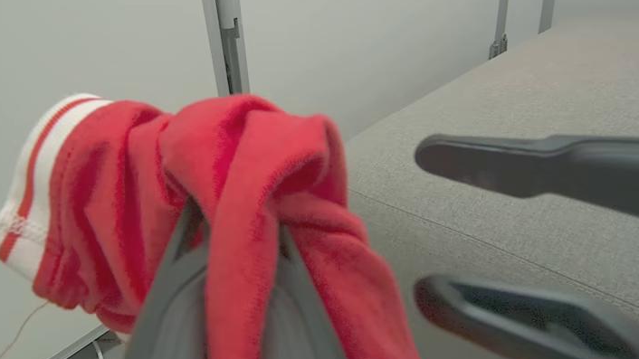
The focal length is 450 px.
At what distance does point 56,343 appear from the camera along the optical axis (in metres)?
0.65

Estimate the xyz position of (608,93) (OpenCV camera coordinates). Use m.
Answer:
(0.382, -0.116, 0.651)

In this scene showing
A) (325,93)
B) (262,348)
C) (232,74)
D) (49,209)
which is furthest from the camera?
(325,93)

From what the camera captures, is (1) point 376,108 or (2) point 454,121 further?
(1) point 376,108

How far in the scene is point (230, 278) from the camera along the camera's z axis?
71mm

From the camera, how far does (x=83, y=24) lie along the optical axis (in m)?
0.54

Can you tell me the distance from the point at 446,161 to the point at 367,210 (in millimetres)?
427

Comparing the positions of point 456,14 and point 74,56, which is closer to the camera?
point 74,56

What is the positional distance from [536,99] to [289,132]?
646 millimetres

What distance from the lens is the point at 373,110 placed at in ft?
3.72

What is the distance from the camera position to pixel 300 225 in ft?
0.32

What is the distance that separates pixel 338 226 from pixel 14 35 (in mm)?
571

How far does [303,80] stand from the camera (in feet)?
2.98

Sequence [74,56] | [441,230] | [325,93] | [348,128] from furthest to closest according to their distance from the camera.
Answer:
[348,128], [325,93], [74,56], [441,230]

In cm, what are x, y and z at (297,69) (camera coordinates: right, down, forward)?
(-4.3, -22.1, 88.7)

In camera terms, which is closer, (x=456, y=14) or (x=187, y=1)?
(x=187, y=1)

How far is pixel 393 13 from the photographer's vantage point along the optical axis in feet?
3.51

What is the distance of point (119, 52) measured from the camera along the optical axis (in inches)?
23.37

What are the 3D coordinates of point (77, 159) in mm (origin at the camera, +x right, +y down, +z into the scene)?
(-63, -5, 107)

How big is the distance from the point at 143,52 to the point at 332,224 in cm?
61.9

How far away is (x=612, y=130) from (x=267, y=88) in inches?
20.70

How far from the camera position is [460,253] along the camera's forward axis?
46.8 centimetres
